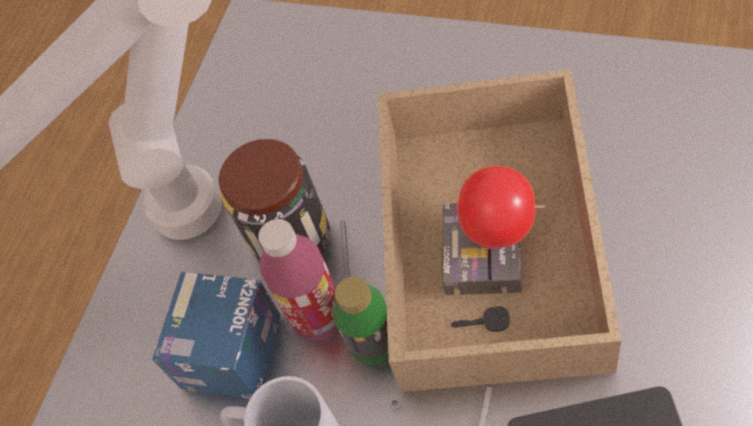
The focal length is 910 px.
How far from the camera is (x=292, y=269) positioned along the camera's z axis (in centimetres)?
79.8

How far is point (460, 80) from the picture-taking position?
1.046m

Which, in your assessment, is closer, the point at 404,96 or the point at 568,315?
the point at 568,315

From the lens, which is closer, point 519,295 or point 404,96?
point 519,295

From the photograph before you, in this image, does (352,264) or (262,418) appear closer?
(262,418)

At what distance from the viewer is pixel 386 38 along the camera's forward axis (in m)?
1.096

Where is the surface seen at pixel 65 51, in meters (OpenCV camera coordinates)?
(-0.265, -0.138, 0.779)

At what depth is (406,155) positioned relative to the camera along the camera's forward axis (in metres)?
1.000

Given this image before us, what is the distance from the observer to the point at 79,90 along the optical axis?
807mm

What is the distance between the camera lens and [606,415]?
0.814 metres

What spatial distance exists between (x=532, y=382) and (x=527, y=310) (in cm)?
7.3

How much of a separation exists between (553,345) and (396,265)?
0.559 ft

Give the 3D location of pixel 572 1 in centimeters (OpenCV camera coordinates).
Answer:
(43.3, -46.9, 202.5)

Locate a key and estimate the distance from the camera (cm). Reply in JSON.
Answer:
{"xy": [488, 319], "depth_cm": 88.1}

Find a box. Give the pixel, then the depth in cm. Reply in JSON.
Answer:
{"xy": [217, 335], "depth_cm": 83.8}

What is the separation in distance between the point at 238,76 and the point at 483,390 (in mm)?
492

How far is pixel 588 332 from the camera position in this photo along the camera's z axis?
863mm

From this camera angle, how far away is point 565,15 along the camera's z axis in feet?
6.586

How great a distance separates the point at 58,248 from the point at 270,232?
4.141 feet
